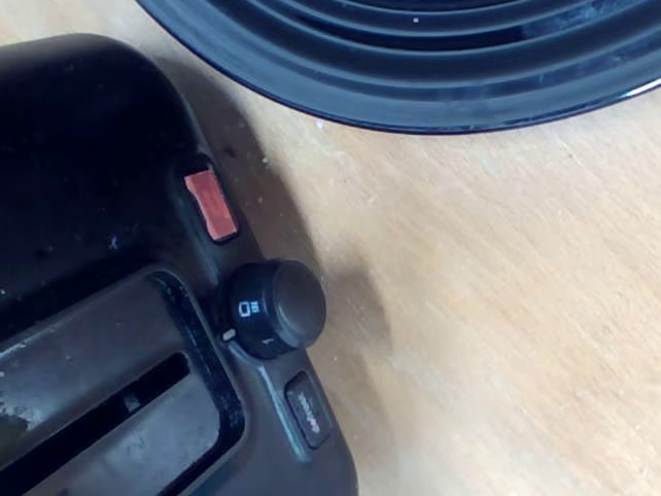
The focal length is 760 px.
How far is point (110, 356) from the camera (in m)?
0.241
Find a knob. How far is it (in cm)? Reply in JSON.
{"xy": [276, 296], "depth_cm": 27.5}
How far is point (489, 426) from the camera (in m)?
0.327
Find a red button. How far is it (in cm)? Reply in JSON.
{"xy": [203, 183], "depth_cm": 28.2}
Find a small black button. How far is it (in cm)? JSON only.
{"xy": [309, 408], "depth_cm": 31.0}
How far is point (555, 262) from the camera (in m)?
0.280
